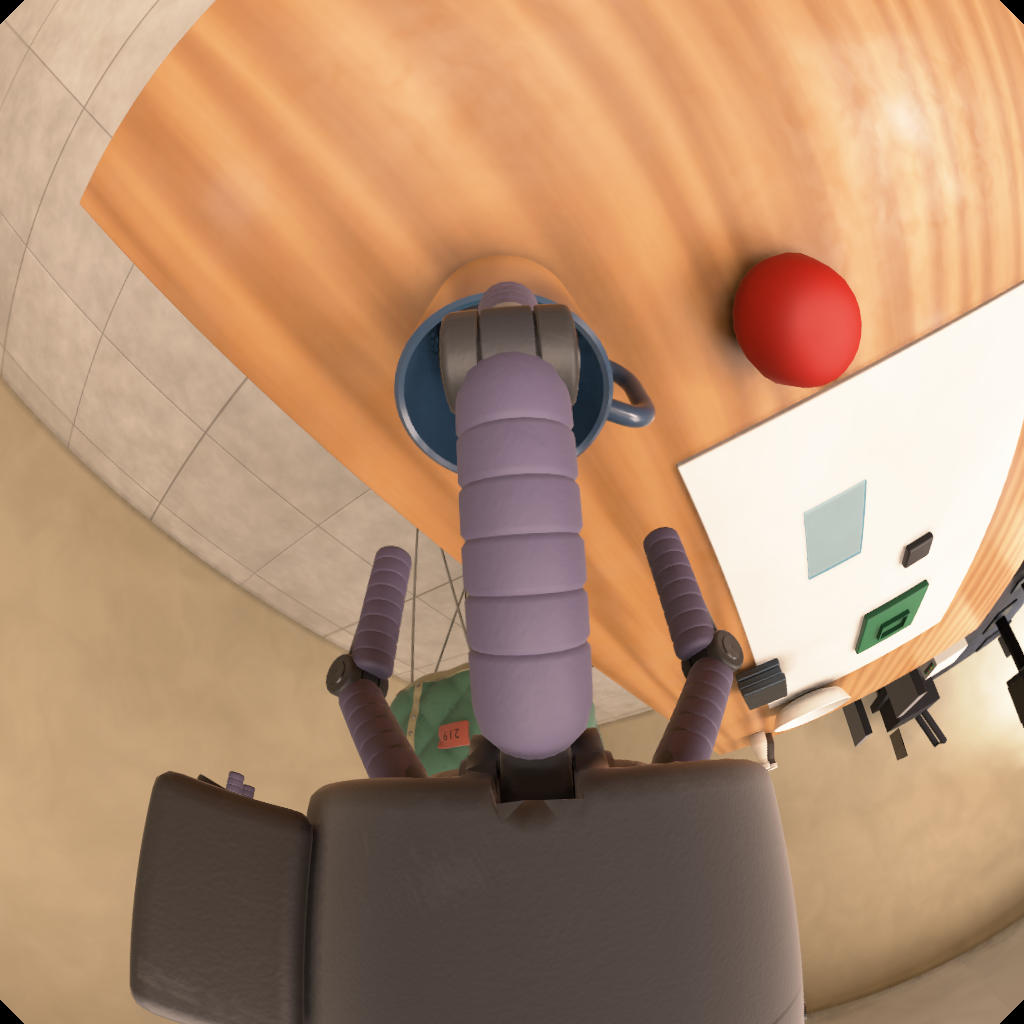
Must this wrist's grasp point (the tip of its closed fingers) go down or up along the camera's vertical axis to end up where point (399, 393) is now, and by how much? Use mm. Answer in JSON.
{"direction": "up", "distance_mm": 40}

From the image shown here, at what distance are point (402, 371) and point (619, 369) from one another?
4.98 inches

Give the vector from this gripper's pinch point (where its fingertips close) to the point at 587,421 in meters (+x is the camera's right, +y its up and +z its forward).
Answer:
(0.031, 0.033, 0.054)

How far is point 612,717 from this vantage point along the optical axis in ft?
11.10

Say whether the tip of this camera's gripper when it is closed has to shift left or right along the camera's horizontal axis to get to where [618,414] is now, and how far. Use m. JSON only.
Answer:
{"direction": "right", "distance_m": 0.045}

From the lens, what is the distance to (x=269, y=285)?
20.6cm

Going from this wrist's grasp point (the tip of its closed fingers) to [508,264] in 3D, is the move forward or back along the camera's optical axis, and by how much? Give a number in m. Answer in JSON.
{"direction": "forward", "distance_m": 0.048}

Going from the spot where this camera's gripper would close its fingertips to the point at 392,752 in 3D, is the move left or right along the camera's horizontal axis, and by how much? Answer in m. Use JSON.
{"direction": "left", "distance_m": 0.032}

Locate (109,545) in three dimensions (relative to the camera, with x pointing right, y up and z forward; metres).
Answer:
(-1.852, -0.154, 1.335)

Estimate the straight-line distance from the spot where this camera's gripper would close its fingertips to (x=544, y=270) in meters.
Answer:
0.13

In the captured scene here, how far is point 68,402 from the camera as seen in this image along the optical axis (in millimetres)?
1077

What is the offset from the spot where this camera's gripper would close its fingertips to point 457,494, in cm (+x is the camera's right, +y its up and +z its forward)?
(-4.6, 0.6, 19.9)

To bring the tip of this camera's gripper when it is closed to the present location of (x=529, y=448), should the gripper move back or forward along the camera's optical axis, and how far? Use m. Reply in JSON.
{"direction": "back", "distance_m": 0.090}

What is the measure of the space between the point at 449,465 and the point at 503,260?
0.11m

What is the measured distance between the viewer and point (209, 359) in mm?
1085

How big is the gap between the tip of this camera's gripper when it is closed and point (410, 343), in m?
0.07

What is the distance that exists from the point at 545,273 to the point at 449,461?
106 mm

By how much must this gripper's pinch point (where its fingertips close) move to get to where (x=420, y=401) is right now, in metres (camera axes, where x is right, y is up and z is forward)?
(-0.046, 0.044, 0.058)

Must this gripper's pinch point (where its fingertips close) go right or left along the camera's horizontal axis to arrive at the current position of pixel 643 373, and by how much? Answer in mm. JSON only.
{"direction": "right", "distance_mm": 83}

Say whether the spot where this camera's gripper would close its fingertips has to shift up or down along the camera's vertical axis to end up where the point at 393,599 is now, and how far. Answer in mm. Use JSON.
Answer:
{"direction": "down", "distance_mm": 36}
